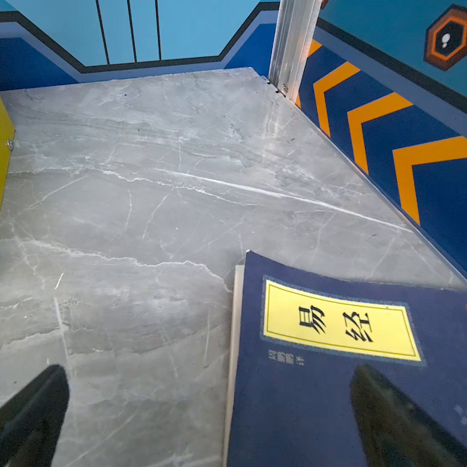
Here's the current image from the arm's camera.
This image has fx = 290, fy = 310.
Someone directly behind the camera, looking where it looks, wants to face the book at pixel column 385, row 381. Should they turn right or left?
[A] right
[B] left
A
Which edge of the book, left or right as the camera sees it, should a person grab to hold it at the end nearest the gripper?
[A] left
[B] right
A
